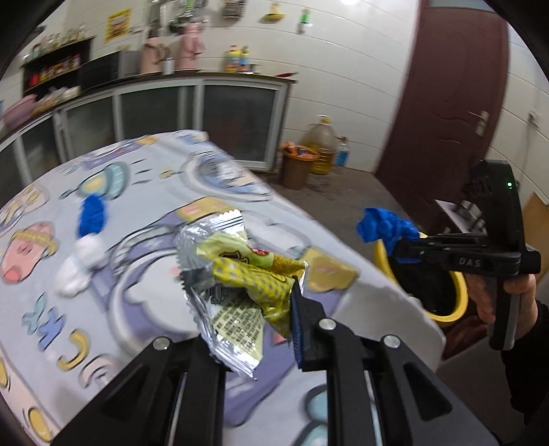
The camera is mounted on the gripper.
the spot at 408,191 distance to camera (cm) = 155
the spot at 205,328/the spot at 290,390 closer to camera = spot at 205,328
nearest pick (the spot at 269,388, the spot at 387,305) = spot at 269,388
